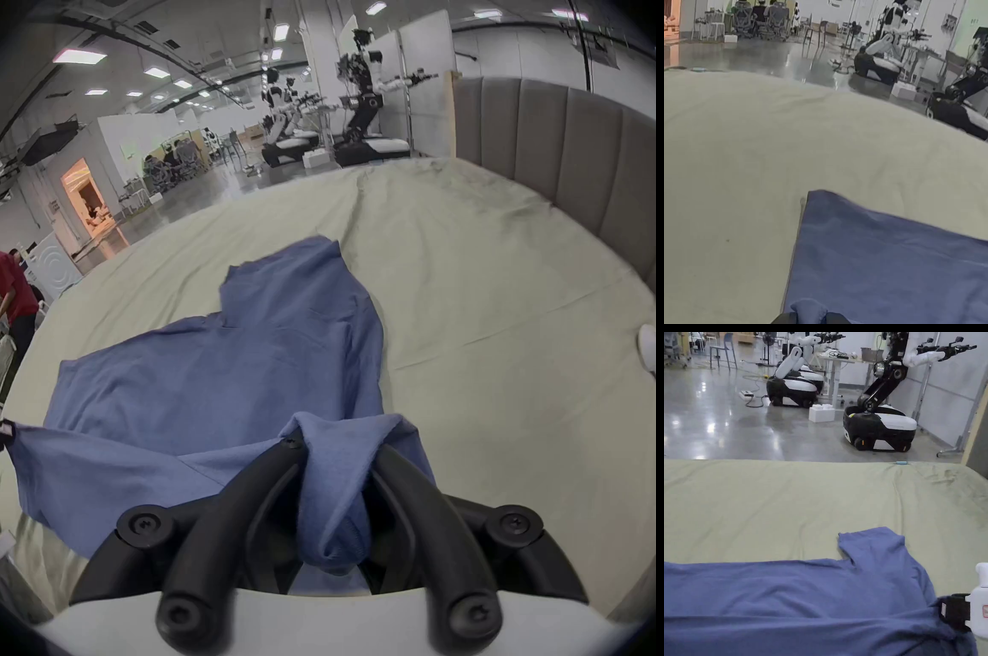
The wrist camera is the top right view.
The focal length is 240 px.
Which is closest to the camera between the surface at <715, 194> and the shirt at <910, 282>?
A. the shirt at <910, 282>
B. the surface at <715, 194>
A. the shirt at <910, 282>
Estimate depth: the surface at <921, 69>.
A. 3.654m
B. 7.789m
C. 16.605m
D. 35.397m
A. 3.654m
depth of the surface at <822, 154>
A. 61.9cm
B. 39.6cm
B. 39.6cm
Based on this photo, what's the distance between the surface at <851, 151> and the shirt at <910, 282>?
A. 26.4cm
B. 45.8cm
A. 26.4cm
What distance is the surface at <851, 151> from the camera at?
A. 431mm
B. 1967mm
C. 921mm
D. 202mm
A. 431mm
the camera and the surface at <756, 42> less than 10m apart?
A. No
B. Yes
B. Yes
